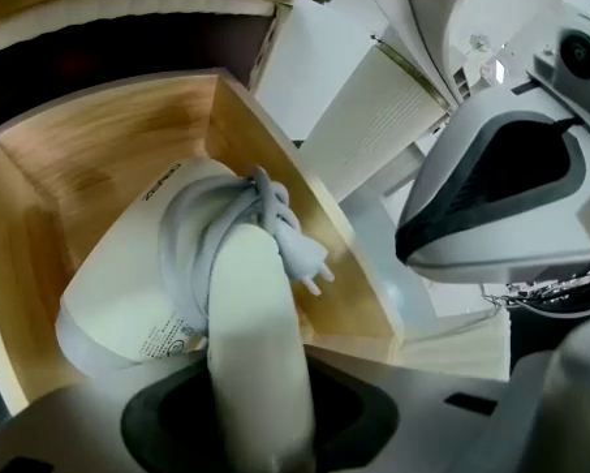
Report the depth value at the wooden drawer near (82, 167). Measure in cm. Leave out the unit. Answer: 11.5
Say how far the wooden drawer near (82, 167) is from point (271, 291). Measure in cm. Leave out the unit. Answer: 20.9
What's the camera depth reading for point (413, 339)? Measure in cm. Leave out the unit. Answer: 13.5
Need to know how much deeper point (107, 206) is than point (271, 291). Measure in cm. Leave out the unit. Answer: 5.9
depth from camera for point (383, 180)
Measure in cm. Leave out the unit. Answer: 142.8
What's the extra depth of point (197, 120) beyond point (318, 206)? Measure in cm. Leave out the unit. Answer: 3.7
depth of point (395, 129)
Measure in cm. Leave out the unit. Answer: 52.2
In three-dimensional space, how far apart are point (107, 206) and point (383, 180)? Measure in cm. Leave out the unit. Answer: 158.5
